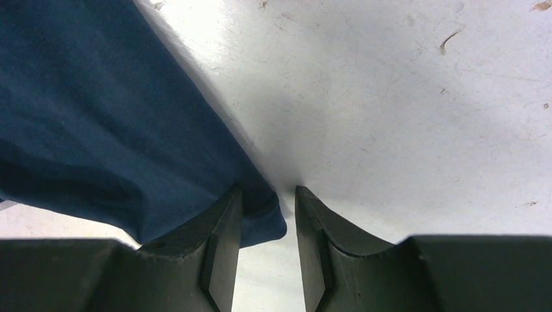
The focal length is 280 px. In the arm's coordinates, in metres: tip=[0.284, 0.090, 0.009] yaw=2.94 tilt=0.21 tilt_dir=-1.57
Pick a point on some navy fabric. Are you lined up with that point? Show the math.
Navy fabric: pixel (123, 156)
Going straight down, the gripper lands at: (268, 190)
Offset right in the image ≈ -0.068 m
Offset up in the image ≈ 0.024 m
Image right, in the arm's axes = (cos(yaw), sin(yaw)) = (cos(2.94), sin(2.94)) = (-0.980, 0.200)
Image up, in the arm's axes = (-sin(yaw), cos(yaw)) = (-0.200, -0.980)
Move = offset right × image right + offset up × image up = -0.068 × (-0.980, 0.200) + 0.024 × (-0.200, -0.980) = (0.062, -0.037) m
Target = tip + move = (0.284, 0.090) + (0.062, -0.037) = (0.346, 0.053) m
Length of the move = √(0.062² + (-0.037)²) = 0.072 m
Lined up (within 0.02 m)? 0.072 ≥ 0.02, so no
